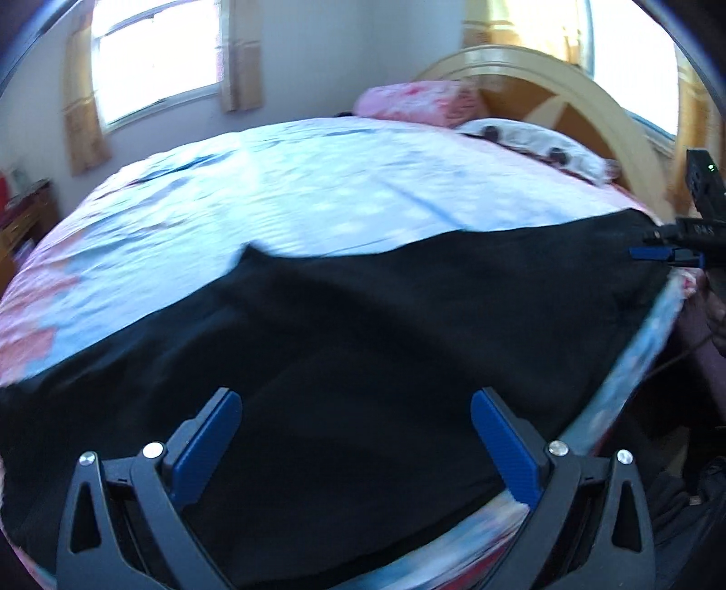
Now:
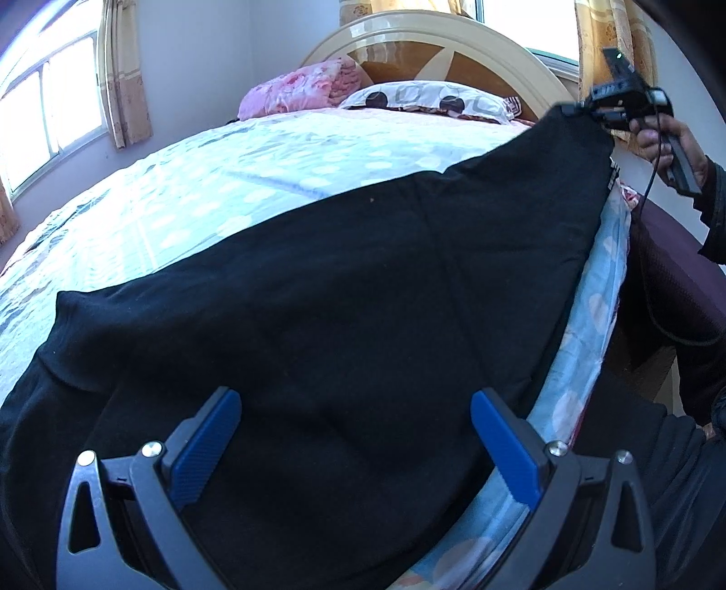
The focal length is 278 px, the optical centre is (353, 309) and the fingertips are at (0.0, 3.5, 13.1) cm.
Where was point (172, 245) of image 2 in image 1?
[343, 234]
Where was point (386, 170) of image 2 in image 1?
[513, 220]
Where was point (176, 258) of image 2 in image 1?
[355, 249]
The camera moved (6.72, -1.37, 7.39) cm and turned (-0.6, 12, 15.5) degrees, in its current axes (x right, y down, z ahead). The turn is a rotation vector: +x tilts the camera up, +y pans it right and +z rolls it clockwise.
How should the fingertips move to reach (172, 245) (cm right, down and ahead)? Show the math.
In image 1: (343, 234)
Lens distortion: too large to triangulate
Depth ≈ 19.5 cm
Right of the camera ≈ -15.4 cm
Down from the camera ≈ -5.4 cm
From the fingertips = (right, down, depth) - fingertips = (-15.4, -5.4, 19.5) - (0.0, 3.5, 13.1) = (-15.4, -8.9, 6.4) cm
If I closed now, would that point be between the fingertips? no
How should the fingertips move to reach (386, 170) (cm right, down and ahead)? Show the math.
In image 1: (513, 220)
Lens distortion: too large to triangulate
Depth ≈ 26.8 cm
Right of the camera ≈ 3.5 cm
Down from the camera ≈ -14.8 cm
From the fingertips = (right, down, depth) - fingertips = (3.5, -14.8, 26.8) - (0.0, 3.5, 13.1) = (3.5, -18.3, 13.7) cm
If I closed now, would that point be between the fingertips? no
